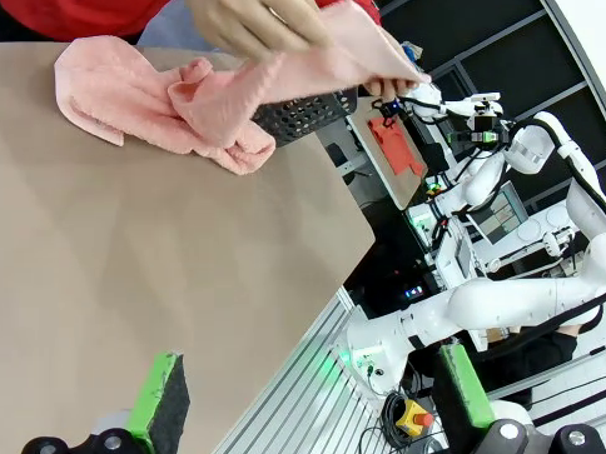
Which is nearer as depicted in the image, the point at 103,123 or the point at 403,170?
the point at 103,123

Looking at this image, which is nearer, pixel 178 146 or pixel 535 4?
pixel 178 146

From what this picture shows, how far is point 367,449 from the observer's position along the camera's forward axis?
1002 mm

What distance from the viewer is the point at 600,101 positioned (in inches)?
154.60

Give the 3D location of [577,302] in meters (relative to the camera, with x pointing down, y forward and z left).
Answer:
(0.158, 0.833, -0.581)

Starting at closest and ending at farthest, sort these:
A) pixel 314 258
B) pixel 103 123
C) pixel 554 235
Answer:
pixel 103 123 → pixel 314 258 → pixel 554 235

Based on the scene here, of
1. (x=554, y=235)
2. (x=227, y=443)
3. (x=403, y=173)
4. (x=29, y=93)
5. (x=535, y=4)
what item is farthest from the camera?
(x=535, y=4)

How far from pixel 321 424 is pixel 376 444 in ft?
0.75

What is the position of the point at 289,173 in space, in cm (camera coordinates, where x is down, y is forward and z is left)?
(-11.9, 100.1, 2.9)

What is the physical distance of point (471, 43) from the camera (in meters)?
4.33

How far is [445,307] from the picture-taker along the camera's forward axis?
1.03 metres

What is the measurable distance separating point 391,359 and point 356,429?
7.71 inches

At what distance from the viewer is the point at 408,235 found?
2.08 meters

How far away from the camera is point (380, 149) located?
217.2cm

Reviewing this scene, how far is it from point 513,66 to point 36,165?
4819 millimetres

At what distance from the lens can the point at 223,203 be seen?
745 millimetres

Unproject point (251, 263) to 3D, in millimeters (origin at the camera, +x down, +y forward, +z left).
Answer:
(59, 737, 85)

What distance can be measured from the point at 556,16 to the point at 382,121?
300.3 cm

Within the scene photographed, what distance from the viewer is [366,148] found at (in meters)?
2.02

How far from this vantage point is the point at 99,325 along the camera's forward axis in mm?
455

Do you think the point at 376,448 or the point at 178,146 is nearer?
the point at 178,146

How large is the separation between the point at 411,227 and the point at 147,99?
5.183 feet

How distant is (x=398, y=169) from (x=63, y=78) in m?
1.91
